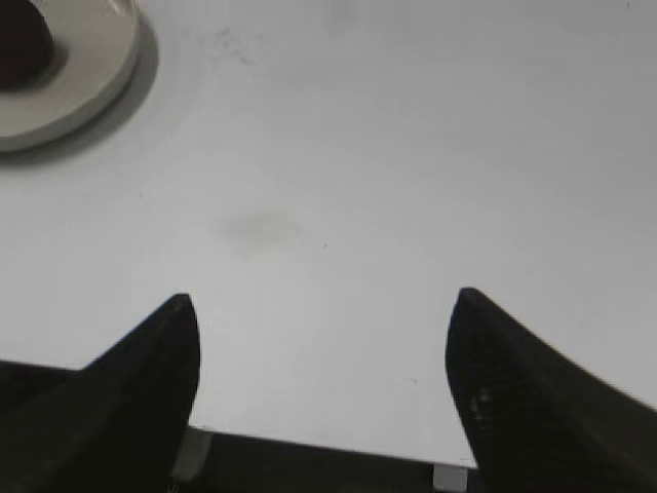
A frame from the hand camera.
The distance from the camera to the plate at column 93, row 72 exceeds that to the surface at column 487, row 349 by 0.30 meters.
From the viewpoint of this photo, the apple at column 23, row 46 is 0.38 meters away.
From the lens, the surface at column 35, row 376 is about 0.30 meters away.
Along the camera's viewing axis, the surface at column 322, row 77 is 0.39 meters out.
The camera is separated from the surface at column 197, row 444 by 0.27 meters.
The camera sees the surface at column 309, row 275 at a depth of 0.31 meters.
The surface at column 238, row 280 lies at roughly 0.32 meters from the camera.
